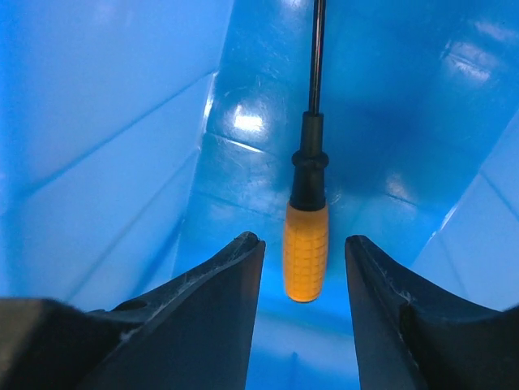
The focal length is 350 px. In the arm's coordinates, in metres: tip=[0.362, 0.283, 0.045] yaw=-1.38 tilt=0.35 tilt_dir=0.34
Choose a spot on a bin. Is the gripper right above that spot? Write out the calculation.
Bin: pixel (90, 138)
Going straight down, the gripper lands at: (303, 226)
Error right in the picture ≈ -0.039 m
Error up in the picture ≈ 0.066 m
Picture right, in the arm's axes = (cos(yaw), sin(yaw)) = (cos(-1.38), sin(-1.38)) = (0.190, -0.982)
Picture up, in the arm's axes = (-sin(yaw), cos(yaw)) = (0.982, 0.190)
Move = error right × picture right + error up × picture up = -0.039 × (0.190, -0.982) + 0.066 × (0.982, 0.190) = (0.057, 0.051) m
New position = tip + move = (0.362, 0.283) + (0.057, 0.051) = (0.419, 0.334) m
Distance to move = √(0.057² + 0.051²) = 0.076 m
Lined up (within 0.02 m)? 0.076 ≥ 0.02, so no
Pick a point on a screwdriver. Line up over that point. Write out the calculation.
Screwdriver: pixel (306, 258)
Going straight down, the gripper lands at: (303, 226)
Error right in the picture ≈ 0.001 m
Error up in the picture ≈ -0.016 m
Picture right, in the arm's axes = (cos(yaw), sin(yaw)) = (cos(-1.38), sin(-1.38)) = (0.190, -0.982)
Picture up, in the arm's axes = (-sin(yaw), cos(yaw)) = (0.982, 0.190)
Move = error right × picture right + error up × picture up = 0.001 × (0.190, -0.982) + (-0.016) × (0.982, 0.190) = (-0.016, -0.004) m
New position = tip + move = (0.362, 0.283) + (-0.016, -0.004) = (0.346, 0.279) m
Distance to move = √((-0.016)² + (-0.004)²) = 0.016 m
Lined up before moving (within 0.02 m)? 0.016 < 0.02, so yes
